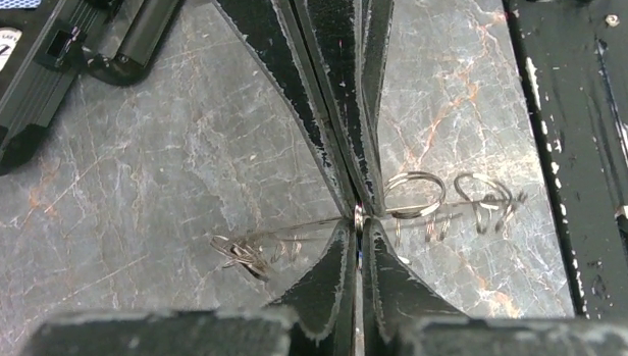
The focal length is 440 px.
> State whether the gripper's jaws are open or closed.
The jaws are closed, pinching a thin metal ring.
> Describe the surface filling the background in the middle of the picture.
Grey marble-patterned surface with pale and rusty veins
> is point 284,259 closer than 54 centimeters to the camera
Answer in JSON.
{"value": true}
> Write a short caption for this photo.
Black gripper holding a metal ring above a marbled surface
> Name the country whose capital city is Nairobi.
Kenya
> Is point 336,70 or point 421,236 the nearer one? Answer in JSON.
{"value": "point 336,70"}
